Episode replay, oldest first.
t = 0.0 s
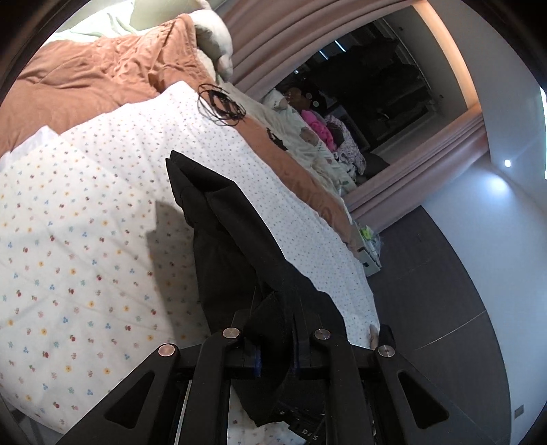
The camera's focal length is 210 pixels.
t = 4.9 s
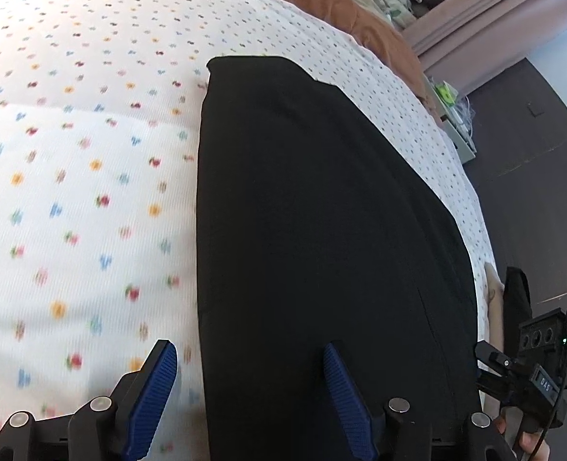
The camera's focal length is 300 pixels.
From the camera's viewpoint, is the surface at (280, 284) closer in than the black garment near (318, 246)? Yes
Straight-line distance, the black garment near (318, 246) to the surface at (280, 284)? 4 cm
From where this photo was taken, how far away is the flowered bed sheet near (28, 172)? 12 cm
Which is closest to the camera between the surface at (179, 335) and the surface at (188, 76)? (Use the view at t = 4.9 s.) The surface at (179, 335)
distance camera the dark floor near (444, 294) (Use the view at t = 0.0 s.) 131 cm
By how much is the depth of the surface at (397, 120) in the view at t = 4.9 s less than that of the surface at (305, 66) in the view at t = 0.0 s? 114 cm
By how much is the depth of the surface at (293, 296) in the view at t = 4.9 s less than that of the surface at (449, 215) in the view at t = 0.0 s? 145 cm
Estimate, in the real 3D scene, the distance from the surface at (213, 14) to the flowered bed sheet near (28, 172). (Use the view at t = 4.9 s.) 34 cm
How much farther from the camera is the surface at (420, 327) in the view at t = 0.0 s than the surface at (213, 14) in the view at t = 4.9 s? 101 cm
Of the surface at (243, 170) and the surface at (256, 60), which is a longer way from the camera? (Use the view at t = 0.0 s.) The surface at (256, 60)
